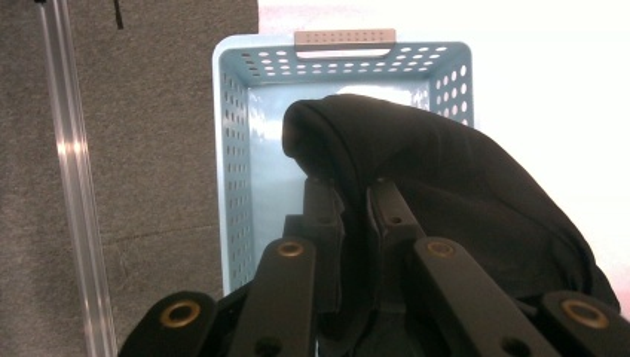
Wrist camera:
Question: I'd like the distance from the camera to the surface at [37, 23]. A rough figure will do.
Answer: 38 inches

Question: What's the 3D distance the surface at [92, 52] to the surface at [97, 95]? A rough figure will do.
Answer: 5 inches

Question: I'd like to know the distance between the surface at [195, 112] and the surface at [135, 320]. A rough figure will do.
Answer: 27 inches

